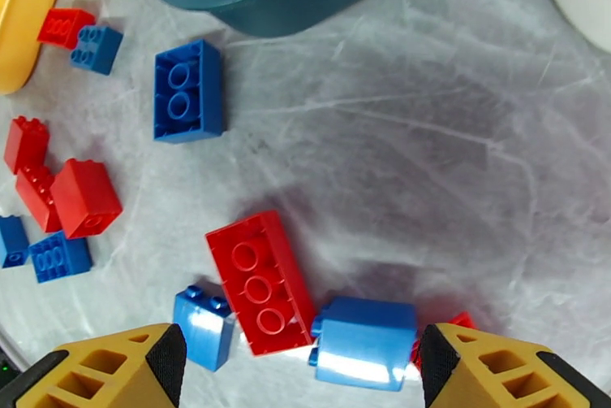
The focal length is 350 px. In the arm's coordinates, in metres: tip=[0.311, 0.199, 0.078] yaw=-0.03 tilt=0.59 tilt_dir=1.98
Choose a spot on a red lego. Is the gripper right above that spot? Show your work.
Red lego: at (266, 292)
Where the gripper would land: (344, 284)
Gap right in the picture ≈ -0.033 m
Gap up in the picture ≈ -0.001 m
Picture right, in the arm's axes = (cos(yaw), sin(yaw)) = (cos(-0.03), sin(-0.03)) = (1.000, -0.030)
Picture up, in the arm's axes = (-sin(yaw), cos(yaw)) = (0.030, 1.000)
Move = gap right * picture right + gap up * picture up = -0.033 * (1.000, -0.030) + (-0.001) * (0.030, 1.000) = (-0.033, 0.000) m
New position = tip + move = (0.311, 0.199) + (-0.033, 0.000) = (0.278, 0.199) m
Distance to move = sqrt((-0.033)^2 + 0.000^2) = 0.033 m
Lined up (within 0.02 m)? 0.033 >= 0.02, so no
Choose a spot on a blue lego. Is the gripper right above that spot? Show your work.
Blue lego: at (366, 337)
Where the gripper would land: (344, 284)
Gap right in the picture ≈ 0.014 m
Gap up in the picture ≈ -0.014 m
Picture right, in the arm's axes = (cos(yaw), sin(yaw)) = (cos(-0.03), sin(-0.03)) = (1.000, -0.030)
Picture up, in the arm's axes = (-sin(yaw), cos(yaw)) = (0.030, 1.000)
Move = gap right * picture right + gap up * picture up = 0.014 * (1.000, -0.030) + (-0.014) * (0.030, 1.000) = (0.014, -0.014) m
New position = tip + move = (0.311, 0.199) + (0.014, -0.014) = (0.325, 0.185) m
Distance to move = sqrt(0.014^2 + (-0.014)^2) = 0.01980 m
Lined up (within 0.02 m)? 0.01980 < 0.02, so yes
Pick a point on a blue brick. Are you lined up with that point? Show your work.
Blue brick: at (187, 113)
Where the gripper would land: (344, 284)
Gap right in the picture ≈ -0.072 m
Gap up in the picture ≈ 0.083 m
Picture right, in the arm's axes = (cos(yaw), sin(yaw)) = (cos(-0.03), sin(-0.03)) = (1.000, -0.030)
Picture up, in the arm's axes = (-sin(yaw), cos(yaw)) = (0.030, 1.000)
Move = gap right * picture right + gap up * picture up = -0.072 * (1.000, -0.030) + 0.083 * (0.030, 1.000) = (-0.070, 0.085) m
New position = tip + move = (0.311, 0.199) + (-0.070, 0.085) = (0.241, 0.284) m
Distance to move = sqrt((-0.070)^2 + 0.085^2) = 0.110 m
Lined up (within 0.02 m)? 0.110 >= 0.02, so no
